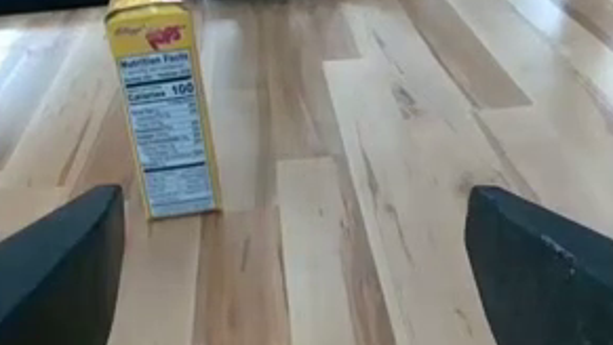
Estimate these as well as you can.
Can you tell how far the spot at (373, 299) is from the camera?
It's about 33 centimetres away.

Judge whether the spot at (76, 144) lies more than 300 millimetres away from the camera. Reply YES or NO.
YES

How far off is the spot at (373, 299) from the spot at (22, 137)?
Close to 29 centimetres.

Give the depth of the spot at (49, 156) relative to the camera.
About 45 centimetres from the camera.

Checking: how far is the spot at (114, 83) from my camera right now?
Looks like 54 centimetres.

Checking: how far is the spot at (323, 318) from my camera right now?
32 centimetres from the camera.

